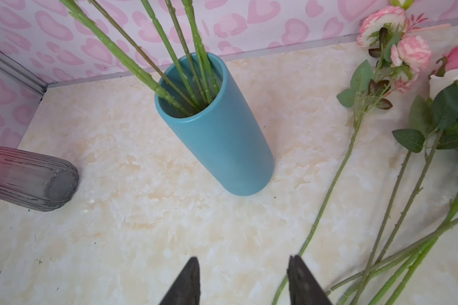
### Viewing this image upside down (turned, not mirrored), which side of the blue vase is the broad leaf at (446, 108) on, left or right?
left

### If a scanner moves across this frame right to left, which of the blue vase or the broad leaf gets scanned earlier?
the broad leaf

